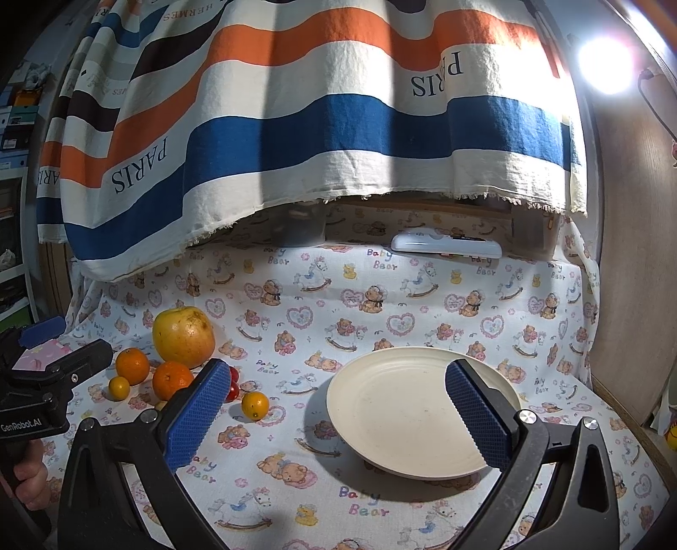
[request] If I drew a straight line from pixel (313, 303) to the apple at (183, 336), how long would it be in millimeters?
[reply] 171 mm.
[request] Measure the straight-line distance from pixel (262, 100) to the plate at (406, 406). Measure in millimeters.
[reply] 368 mm.
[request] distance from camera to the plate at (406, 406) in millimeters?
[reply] 235 mm.
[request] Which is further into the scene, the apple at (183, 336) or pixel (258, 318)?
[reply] Pixel (258, 318).
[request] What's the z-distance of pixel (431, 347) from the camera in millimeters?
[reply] 308 mm.
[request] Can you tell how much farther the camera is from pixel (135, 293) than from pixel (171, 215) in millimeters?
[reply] 98 mm.
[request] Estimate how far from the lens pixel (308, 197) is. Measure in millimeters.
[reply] 263 mm.
